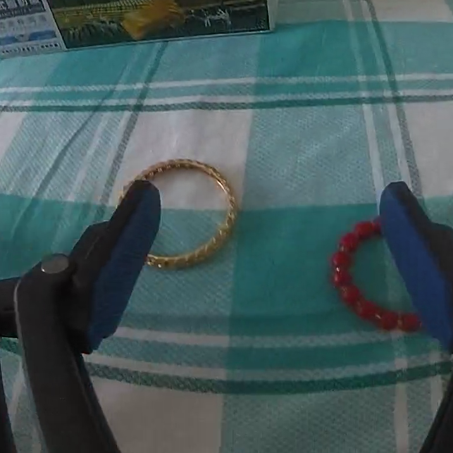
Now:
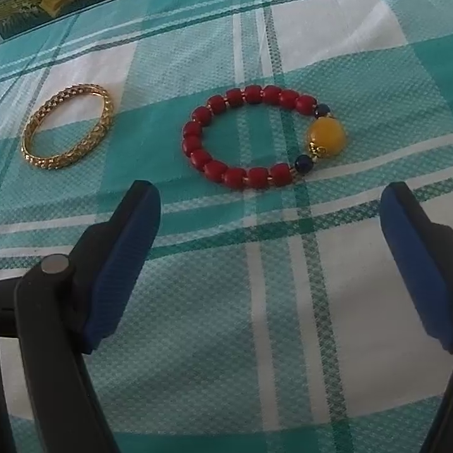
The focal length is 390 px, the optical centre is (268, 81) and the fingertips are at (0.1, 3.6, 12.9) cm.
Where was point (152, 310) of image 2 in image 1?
[302, 441]
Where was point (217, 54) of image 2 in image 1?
[353, 158]
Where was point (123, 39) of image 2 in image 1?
[232, 102]
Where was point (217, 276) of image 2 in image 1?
[368, 412]
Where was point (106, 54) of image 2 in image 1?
[214, 119]
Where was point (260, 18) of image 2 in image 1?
[393, 118]
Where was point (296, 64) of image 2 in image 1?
[436, 191]
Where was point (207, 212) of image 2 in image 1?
[356, 350]
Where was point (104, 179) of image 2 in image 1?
[234, 297]
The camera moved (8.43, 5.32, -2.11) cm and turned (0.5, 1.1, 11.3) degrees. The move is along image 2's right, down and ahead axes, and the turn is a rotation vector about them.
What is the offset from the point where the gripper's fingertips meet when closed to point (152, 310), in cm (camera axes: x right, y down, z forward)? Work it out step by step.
Same point in image 1: (302, 441)
Lens distortion: too large to triangulate
Estimated depth ≈ 12.6 cm
Right of the camera ≈ -4.4 cm
Down from the camera ≈ 8.8 cm
Offset = (right, down, depth) − fingertips = (-4.4, 8.8, 12.6) − (0.1, 3.6, 12.9) = (-4.5, 5.2, -0.3) cm
Between the fingers? no
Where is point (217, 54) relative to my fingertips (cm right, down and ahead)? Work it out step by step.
Same point in image 1: (353, 158)
Lens distortion: small
Corrected for the turn = (353, 158) rotated by (-0.5, -1.1, -11.3) degrees = (359, 144)
Disparity in x = 359 − 217 = 142 px
Pixels from centre = 359 − 268 = 91 px
Depth = (focal length × move right − pixels from centre × move ahead) ÷ disparity = (390 × 8.43 − 91 × (-2.11)) ÷ 142 = (3287.7 − (-192.01)) ÷ 142 = 3479.71 ÷ 142 = 24.5 cm
Right of the camera = (x − centre x) × depth ÷ focal length = (217 − 268) × 24.5 ÷ 390 = -3.2 cm
Down from the camera = (y − centre y) × depth ÷ focal length = (54 − 81) × 24.5 ÷ 390 = -1.7 cm
Offset = (right, down, depth) − fingertips = (-3.2, -1.7, 24.5) − (0.1, 3.6, 12.9) = (-3.3, -5.3, 11.6) cm
Between the fingers? no
